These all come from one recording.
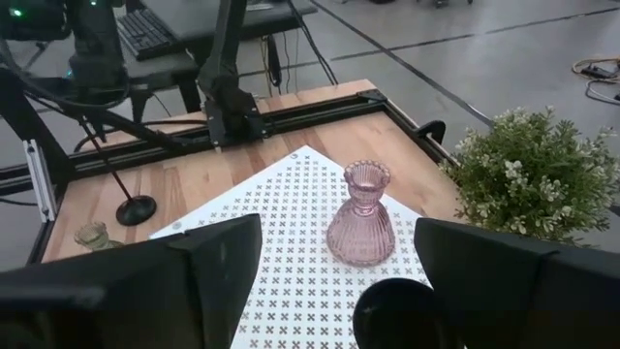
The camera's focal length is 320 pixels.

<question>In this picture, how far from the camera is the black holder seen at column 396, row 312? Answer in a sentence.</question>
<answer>That's 102 mm.</answer>
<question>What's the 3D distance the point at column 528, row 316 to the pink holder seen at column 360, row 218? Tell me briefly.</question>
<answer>Just about 218 mm.</answer>
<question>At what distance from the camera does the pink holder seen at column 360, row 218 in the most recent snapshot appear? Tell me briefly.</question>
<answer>Maybe 282 mm.</answer>
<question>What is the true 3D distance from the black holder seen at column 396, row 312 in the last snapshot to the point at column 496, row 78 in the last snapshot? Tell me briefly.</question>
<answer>roughly 3490 mm</answer>
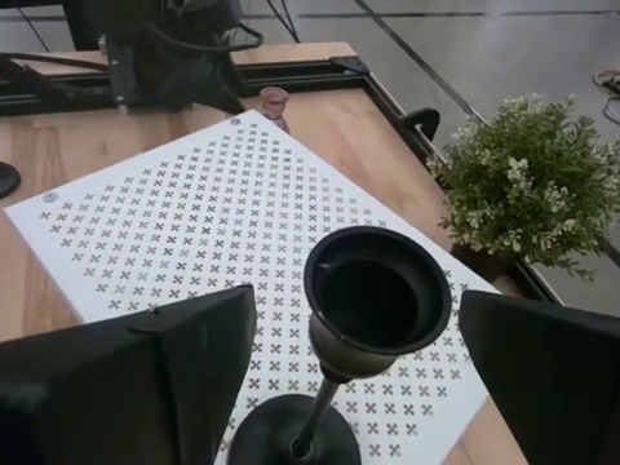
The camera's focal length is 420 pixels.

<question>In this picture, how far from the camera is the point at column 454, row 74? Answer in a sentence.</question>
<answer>The depth is 2982 mm.</answer>
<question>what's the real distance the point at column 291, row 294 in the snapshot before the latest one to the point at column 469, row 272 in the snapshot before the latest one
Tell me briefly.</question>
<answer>Roughly 224 mm in a straight line.</answer>
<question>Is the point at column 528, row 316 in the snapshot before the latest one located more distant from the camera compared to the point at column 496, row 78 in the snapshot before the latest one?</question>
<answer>No.</answer>
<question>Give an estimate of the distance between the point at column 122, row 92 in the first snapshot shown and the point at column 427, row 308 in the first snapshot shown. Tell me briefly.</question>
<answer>Estimated: 535 mm.</answer>
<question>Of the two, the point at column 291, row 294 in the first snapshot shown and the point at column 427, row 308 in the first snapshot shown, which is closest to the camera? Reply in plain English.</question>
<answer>Closer: the point at column 427, row 308 in the first snapshot shown</answer>
